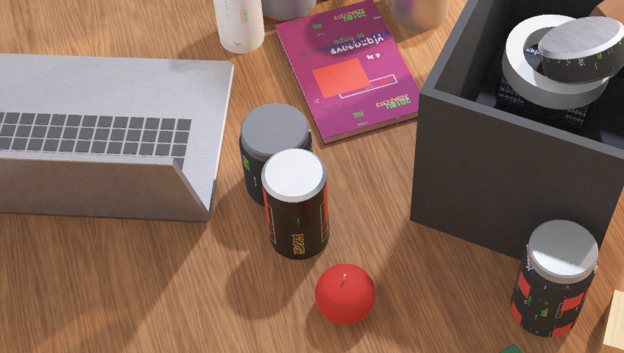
Say the depth of the laptop at pixel (112,124). Give it in centimetres. Just the number.
119.4
Say the depth of the jar at pixel (554,278). Give it in centimetres. Just the number.
93.1
Say the depth of pixel (444,65). Give it in centimetres. Just the number.
95.3
Say the depth of the can at pixel (296,203). Give it in centimetres. Just the number.
99.5
Say the depth of the book at pixel (349,71). Give it in centimetres. Just the number.
122.5
Say the depth of pixel (247,127). Give it in centimetres. Just the number.
106.7
what is distance between the laptop at pixel (112,124) and the can at pixel (296,203)
Give it in centimetres. Just the number.
31.1
